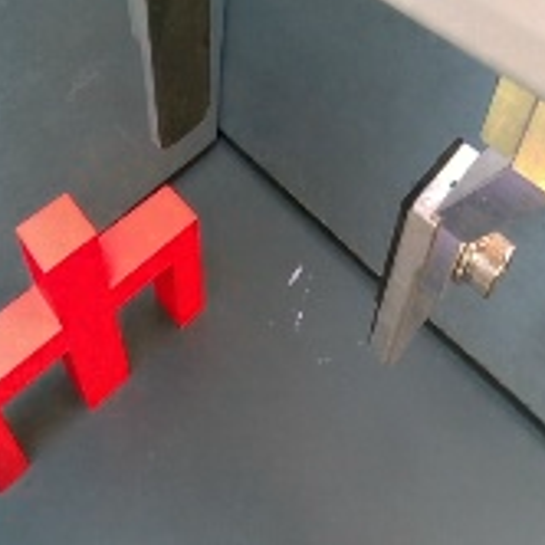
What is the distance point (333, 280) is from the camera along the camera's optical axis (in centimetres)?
37.8

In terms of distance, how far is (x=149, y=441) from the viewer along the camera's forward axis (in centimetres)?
30.6

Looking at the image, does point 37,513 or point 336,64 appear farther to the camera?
point 336,64

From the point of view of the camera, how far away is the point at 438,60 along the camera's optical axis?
33.4cm

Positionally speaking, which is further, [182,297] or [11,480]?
[182,297]

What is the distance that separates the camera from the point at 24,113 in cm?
34.8

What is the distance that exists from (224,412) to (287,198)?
0.508 feet

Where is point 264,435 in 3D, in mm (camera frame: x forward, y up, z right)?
(314, -75, -5)

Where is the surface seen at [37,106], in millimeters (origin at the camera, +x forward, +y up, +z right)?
(353, 86, -163)

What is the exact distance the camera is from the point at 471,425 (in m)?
0.325

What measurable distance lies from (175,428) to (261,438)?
0.174 feet

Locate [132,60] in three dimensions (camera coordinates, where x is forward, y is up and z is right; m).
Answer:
(0.395, 0.121, -0.107)

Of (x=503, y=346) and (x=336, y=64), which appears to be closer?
(x=503, y=346)

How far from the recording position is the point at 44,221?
255 millimetres

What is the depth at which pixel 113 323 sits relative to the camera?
292mm

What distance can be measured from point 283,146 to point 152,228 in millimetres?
150

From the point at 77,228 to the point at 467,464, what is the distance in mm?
247

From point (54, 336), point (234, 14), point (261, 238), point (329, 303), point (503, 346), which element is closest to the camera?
point (54, 336)

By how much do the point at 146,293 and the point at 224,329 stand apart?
0.061 metres

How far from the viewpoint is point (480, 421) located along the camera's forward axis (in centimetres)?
32.7

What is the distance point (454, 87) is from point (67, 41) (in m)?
0.264

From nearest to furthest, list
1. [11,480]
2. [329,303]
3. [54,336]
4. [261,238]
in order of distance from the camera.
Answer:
[54,336], [11,480], [329,303], [261,238]

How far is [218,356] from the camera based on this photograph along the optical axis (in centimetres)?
34.0
